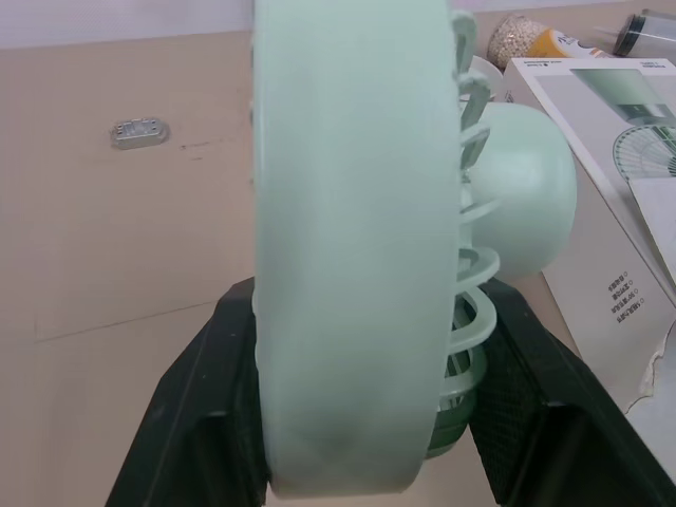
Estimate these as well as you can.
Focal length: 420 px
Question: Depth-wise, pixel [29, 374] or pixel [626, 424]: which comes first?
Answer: Pixel [626, 424].

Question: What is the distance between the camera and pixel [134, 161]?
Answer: 14.7 inches.

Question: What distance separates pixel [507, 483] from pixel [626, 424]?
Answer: 0.8 inches.

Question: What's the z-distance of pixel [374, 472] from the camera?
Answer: 2.6 inches.

